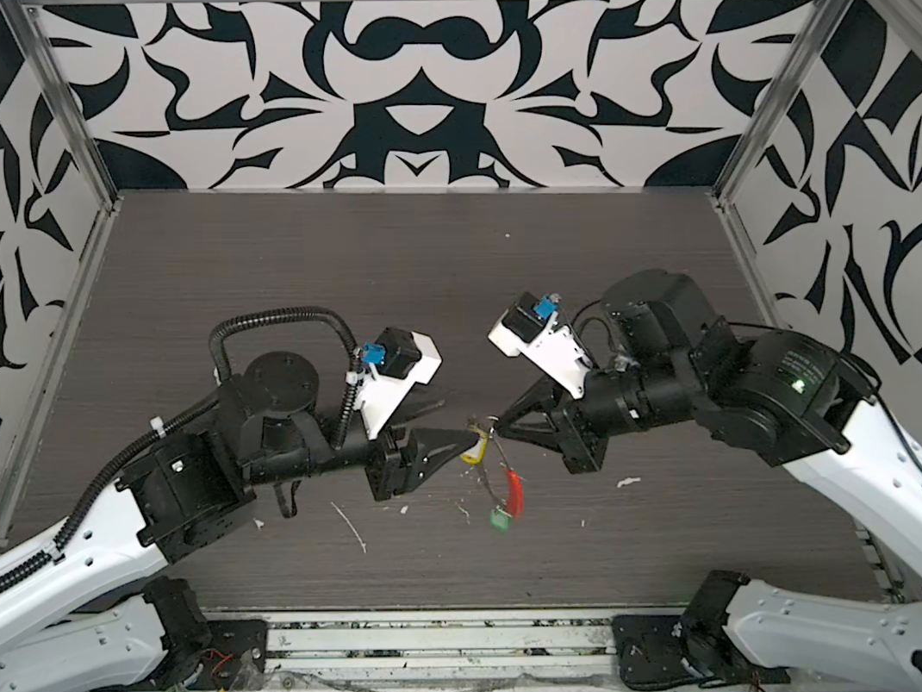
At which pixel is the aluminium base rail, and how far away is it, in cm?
(312, 656), 76.2 cm
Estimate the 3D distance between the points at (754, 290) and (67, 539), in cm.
110.2
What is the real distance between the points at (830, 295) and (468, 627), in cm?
72.7
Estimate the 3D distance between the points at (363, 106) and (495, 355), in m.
0.673
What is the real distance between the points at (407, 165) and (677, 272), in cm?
79.5
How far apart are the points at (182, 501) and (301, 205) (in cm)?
81.9
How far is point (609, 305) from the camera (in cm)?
49.4
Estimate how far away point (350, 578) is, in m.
0.808
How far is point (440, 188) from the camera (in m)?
1.278
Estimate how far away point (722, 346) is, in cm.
48.3
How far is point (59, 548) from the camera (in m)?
0.449
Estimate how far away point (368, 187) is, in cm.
127.1
